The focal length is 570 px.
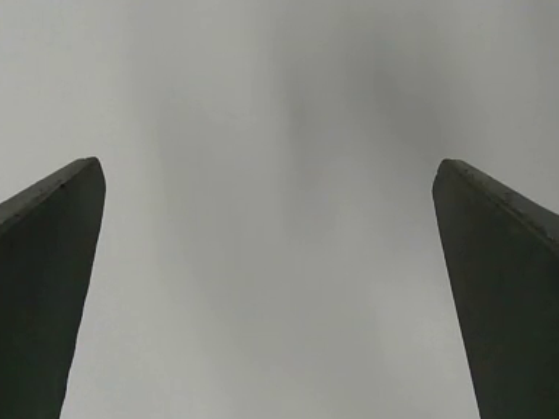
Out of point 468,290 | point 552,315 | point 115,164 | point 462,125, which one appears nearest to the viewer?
point 552,315

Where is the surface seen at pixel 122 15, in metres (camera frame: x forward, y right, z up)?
(0.298, -0.084, 0.104)

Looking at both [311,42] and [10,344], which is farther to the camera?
[311,42]

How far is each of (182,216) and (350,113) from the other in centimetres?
10.0

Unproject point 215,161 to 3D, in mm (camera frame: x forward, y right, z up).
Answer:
(283, -32, 24)

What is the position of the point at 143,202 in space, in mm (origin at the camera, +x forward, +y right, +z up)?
(299, -72, 4)

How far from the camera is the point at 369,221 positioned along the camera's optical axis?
0.259 metres

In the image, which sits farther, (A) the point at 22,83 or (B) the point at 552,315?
(A) the point at 22,83

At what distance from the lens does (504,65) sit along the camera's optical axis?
0.779 ft

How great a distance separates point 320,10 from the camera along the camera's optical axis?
26.2cm

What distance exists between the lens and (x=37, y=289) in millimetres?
109

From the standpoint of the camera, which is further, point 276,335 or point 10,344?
point 276,335

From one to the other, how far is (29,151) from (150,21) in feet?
0.344

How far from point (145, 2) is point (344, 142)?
13.1cm

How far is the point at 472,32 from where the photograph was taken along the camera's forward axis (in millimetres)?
241

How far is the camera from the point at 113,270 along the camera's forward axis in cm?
30.7

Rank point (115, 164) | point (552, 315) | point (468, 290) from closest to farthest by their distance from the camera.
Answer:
1. point (552, 315)
2. point (468, 290)
3. point (115, 164)

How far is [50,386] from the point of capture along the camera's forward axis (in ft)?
0.390

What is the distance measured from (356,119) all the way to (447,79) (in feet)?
0.141

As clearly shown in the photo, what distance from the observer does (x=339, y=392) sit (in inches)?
10.56

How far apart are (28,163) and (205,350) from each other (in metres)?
0.149

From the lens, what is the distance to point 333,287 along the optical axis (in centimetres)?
26.7

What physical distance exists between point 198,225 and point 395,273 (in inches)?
3.96
